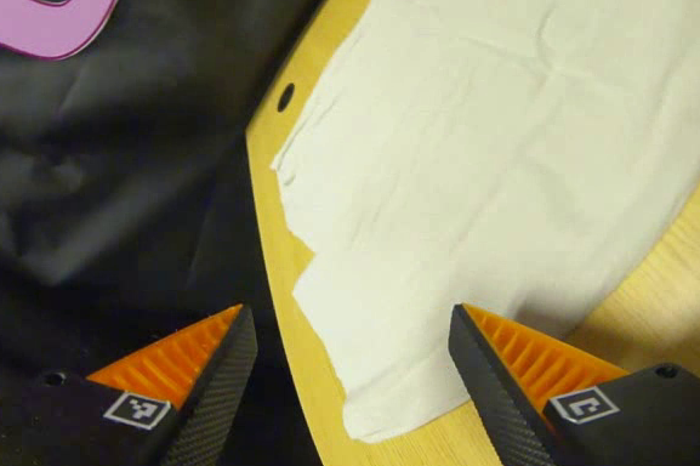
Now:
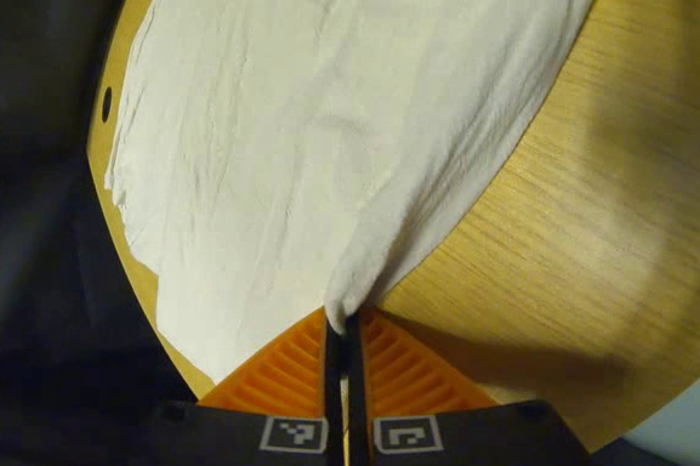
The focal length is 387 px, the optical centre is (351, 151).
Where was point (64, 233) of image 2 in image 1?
[200, 196]
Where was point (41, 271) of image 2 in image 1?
[164, 222]
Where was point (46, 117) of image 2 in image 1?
[221, 92]
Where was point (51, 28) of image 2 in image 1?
[248, 17]
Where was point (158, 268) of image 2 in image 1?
[317, 247]
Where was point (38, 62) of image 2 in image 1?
[228, 43]
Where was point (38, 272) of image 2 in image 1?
[160, 222]
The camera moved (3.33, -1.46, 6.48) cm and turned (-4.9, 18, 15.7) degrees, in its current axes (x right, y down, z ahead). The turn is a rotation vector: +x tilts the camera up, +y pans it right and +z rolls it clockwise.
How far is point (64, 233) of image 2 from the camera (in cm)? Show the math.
Same point in image 1: (200, 196)
Lens distortion: too large to triangulate
Estimated depth ≈ 50.5 cm
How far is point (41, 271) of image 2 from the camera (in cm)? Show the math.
Same point in image 1: (164, 222)
Lens distortion: too large to triangulate
Estimated depth ≈ 45.9 cm
